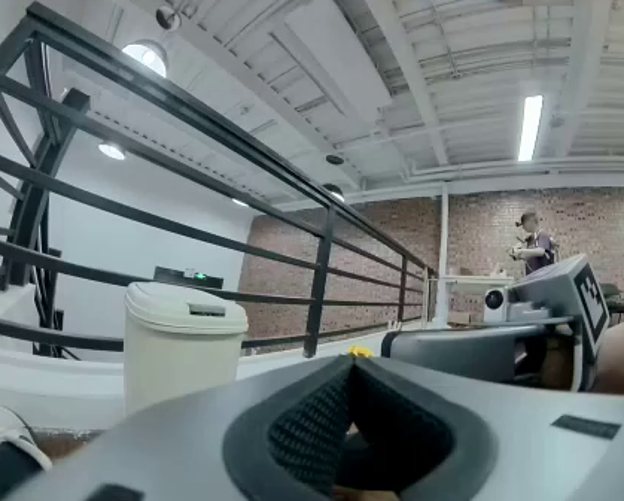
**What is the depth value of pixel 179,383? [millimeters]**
Roughly 424 mm

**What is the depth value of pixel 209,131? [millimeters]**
Roughly 803 mm

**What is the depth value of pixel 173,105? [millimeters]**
Roughly 674 mm

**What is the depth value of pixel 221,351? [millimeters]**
Roughly 467 mm

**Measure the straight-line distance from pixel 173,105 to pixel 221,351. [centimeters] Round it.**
Roughly 81 cm

